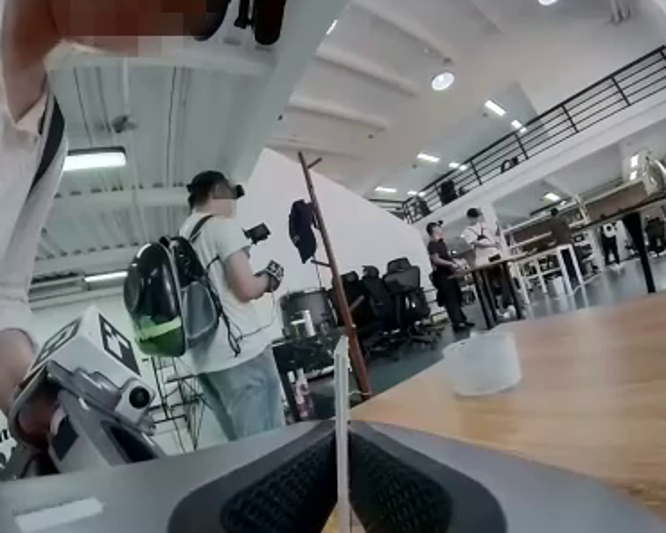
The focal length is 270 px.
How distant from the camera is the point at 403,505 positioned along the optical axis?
65mm

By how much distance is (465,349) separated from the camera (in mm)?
358

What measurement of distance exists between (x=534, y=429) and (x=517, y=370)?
5.69 inches

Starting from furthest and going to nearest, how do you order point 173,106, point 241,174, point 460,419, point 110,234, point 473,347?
point 110,234
point 241,174
point 173,106
point 473,347
point 460,419

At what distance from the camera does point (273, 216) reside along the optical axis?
3253mm

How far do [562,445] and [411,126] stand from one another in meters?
5.985

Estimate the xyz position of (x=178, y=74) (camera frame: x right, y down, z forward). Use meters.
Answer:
(-1.164, -1.457, 1.689)

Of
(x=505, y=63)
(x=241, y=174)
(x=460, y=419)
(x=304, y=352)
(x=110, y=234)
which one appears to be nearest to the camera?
(x=460, y=419)

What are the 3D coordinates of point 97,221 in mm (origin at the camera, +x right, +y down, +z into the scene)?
(-3190, -652, 3060)

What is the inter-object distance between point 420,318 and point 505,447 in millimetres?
3195

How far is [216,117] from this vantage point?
7.387 feet

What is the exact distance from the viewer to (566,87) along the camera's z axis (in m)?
3.649

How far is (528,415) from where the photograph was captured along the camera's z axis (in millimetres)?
212

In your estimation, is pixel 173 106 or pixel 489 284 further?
pixel 489 284

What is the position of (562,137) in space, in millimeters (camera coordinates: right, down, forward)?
(4450, -2622, 4103)

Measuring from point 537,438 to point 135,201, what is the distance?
3.702m

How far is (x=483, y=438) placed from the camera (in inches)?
8.11

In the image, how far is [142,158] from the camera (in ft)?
7.851

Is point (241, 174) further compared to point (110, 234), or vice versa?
point (110, 234)

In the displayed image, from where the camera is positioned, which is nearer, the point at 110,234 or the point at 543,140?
the point at 110,234

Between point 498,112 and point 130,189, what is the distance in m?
6.666

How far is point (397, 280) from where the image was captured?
10.846 ft

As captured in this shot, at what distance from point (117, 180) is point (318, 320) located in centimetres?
278.6
